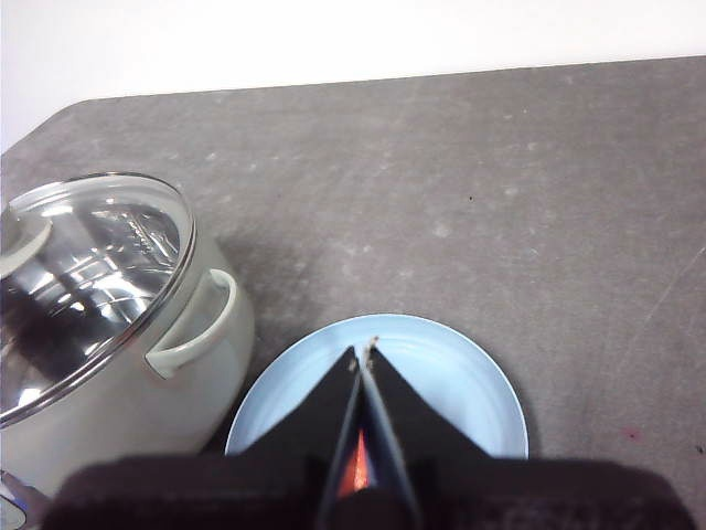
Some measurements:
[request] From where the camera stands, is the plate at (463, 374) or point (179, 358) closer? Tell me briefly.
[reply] Should be point (179, 358).
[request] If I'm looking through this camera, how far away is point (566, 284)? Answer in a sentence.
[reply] I'd say 41.3 centimeters.
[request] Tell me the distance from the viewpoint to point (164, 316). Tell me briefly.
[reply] 29.7 centimeters or so.
